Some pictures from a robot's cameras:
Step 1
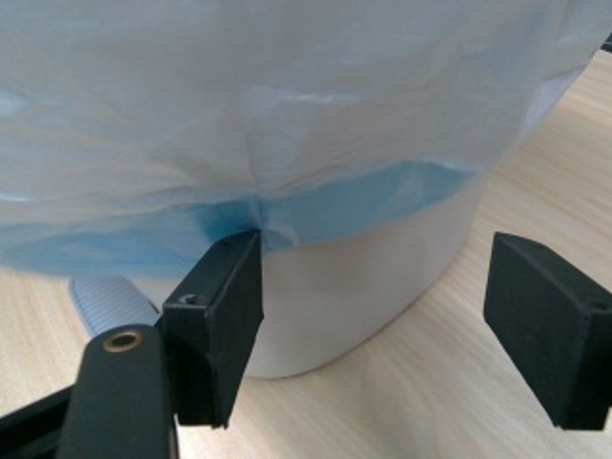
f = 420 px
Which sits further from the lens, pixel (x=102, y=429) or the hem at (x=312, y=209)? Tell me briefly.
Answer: The hem at (x=312, y=209) is the more distant one.
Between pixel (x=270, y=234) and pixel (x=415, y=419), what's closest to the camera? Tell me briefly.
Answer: Pixel (x=270, y=234) is nearer the lens.
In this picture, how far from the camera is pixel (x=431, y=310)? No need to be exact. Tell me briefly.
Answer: Maybe 209 mm.
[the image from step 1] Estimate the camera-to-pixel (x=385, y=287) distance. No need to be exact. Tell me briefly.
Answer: That's 180 mm.
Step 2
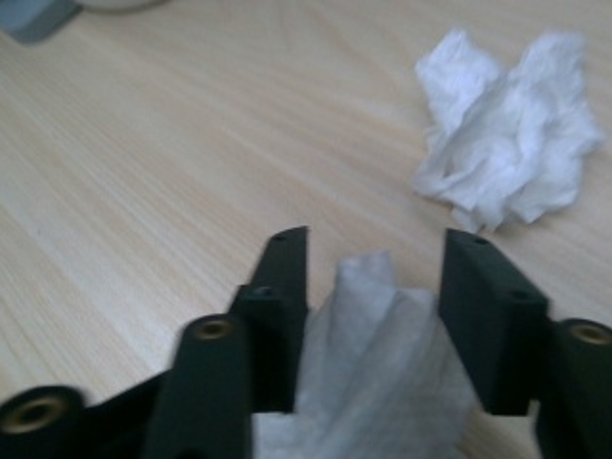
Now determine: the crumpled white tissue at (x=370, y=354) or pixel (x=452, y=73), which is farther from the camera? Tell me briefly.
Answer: Pixel (x=452, y=73) is further away.
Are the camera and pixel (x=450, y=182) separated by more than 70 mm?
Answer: Yes
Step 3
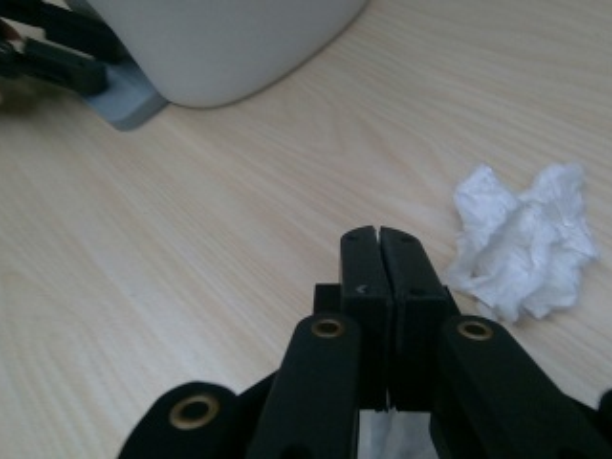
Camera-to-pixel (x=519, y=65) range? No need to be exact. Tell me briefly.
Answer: About 228 mm.
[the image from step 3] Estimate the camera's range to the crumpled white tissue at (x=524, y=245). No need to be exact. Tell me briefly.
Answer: Its depth is about 157 mm.
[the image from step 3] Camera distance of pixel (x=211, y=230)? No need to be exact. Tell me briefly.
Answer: Maybe 212 mm.
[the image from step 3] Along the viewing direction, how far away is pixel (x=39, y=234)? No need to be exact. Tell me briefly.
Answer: I'd estimate 233 mm.
